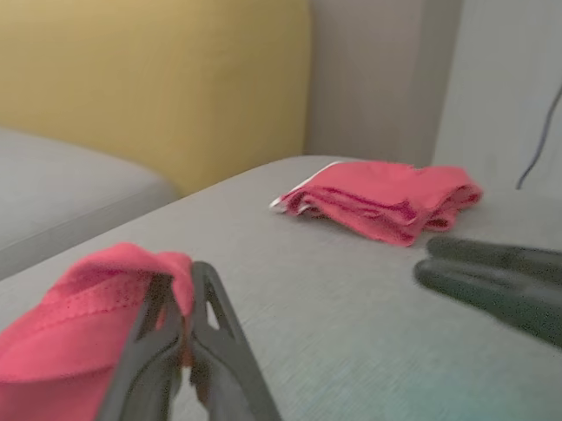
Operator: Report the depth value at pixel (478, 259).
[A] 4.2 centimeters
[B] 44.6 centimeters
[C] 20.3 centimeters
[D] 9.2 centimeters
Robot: C
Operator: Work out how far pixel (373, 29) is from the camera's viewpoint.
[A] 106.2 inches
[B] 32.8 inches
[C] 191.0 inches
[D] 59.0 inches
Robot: B
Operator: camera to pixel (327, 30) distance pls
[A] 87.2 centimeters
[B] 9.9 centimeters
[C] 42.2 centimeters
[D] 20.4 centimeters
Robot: A
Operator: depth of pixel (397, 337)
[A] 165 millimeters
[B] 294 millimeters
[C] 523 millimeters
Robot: B
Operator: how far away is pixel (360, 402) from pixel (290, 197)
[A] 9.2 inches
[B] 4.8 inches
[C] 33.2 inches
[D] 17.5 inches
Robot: A
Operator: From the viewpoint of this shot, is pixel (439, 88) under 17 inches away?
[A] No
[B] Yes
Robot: A
